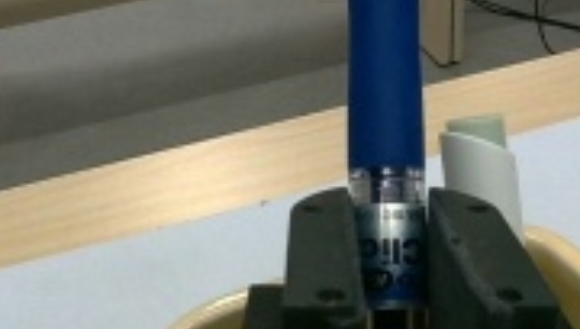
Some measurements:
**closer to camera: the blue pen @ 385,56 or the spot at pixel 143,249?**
The blue pen @ 385,56, it seems.

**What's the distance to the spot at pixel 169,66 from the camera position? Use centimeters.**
About 202.3 centimeters from the camera.

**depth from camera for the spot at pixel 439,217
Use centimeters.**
Looks like 9.0 centimeters.

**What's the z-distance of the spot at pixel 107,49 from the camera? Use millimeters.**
About 2164 millimeters.

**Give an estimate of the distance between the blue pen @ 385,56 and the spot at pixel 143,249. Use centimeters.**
About 24.1 centimeters apart.

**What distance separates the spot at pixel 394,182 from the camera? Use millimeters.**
Around 93 millimeters.

